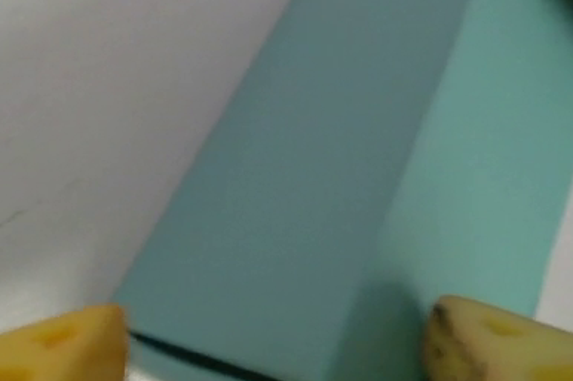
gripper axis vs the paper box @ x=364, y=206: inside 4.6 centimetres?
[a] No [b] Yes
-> b
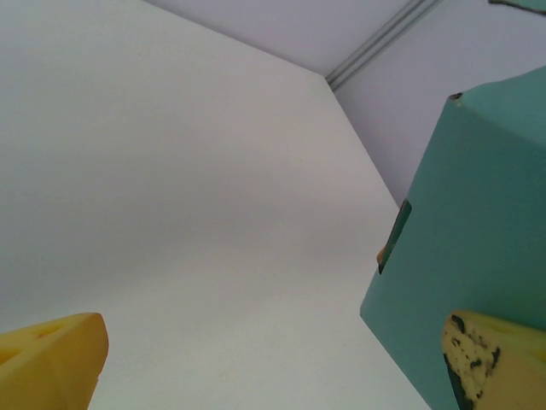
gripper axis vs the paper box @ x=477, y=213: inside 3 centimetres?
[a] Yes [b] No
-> b
